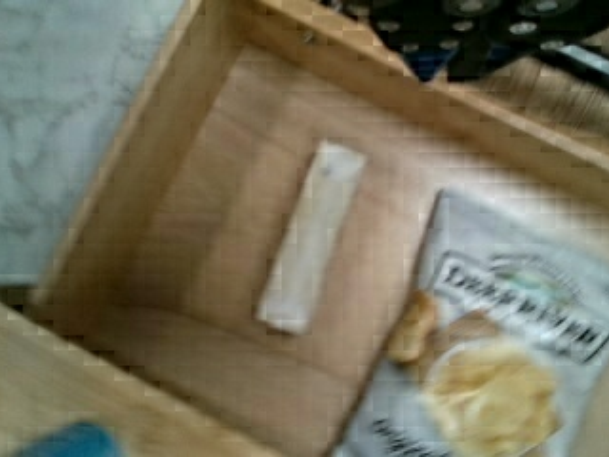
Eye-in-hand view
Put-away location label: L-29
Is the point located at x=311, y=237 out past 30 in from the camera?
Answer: No
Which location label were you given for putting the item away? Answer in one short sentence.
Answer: The put-away location label is L-29.
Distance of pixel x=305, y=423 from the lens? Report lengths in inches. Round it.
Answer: 15 in
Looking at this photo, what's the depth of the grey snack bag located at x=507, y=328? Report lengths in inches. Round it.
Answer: 13 in
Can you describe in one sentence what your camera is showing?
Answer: An open wooden drawer holds a thin whitish packet and a silver-grey snack bag, with part of a dark gripper visible at the top.
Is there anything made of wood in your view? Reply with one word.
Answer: Yes
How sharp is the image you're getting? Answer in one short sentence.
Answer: The image is blurry and looks heavily compressed.
